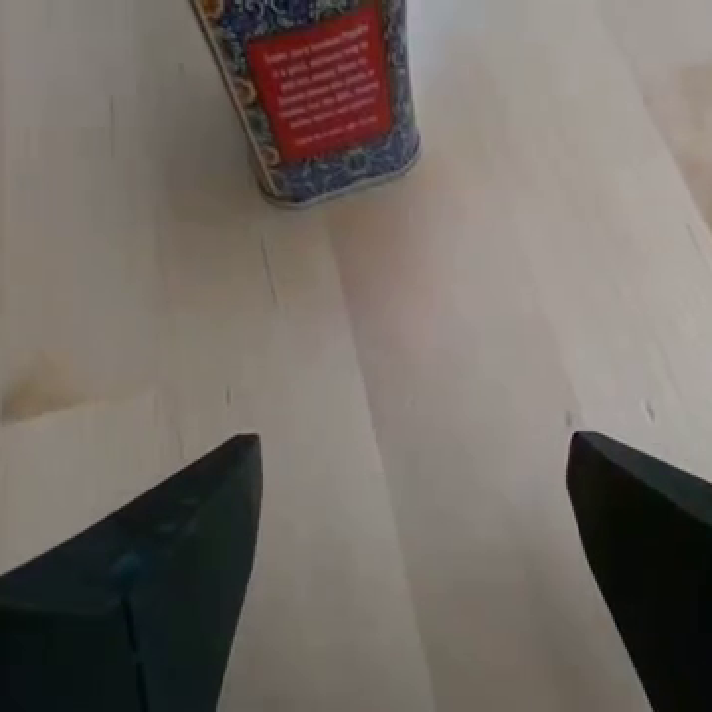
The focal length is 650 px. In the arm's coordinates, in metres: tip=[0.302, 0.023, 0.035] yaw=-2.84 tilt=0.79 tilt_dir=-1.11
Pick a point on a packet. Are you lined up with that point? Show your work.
Packet: at (309, 89)
Where the gripper would land if lowered vertically: (434, 512)
Error right in the image ~ -0.022 m
Error up in the image ~ 0.088 m
Image right, in the arm's axes = (cos(yaw), sin(yaw)) = (cos(-2.84), sin(-2.84)) = (-0.955, -0.297)
Image up, in the arm's axes = (-sin(yaw), cos(yaw)) = (0.297, -0.955)
Move = error right * image right + error up * image up = -0.022 * (-0.955, -0.297) + 0.088 * (0.297, -0.955) = (0.047, -0.078) m
Target = tip + move = (0.302, 0.023) + (0.047, -0.078) = (0.349, -0.055) m
Length of the move = sqrt(0.047**2 + (-0.078)**2) = 0.091 m
Lined up (within 0.02 m)? 0.091 >= 0.02, so no
